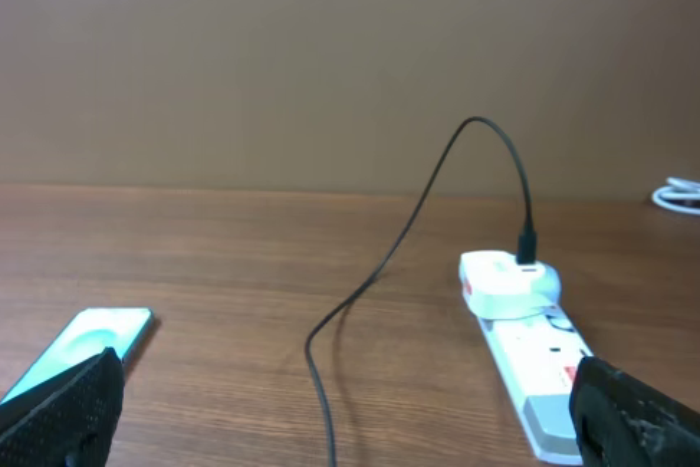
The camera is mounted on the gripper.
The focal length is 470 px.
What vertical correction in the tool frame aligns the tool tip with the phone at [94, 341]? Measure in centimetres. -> 18.0 down
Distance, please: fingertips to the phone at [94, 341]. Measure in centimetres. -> 35.0
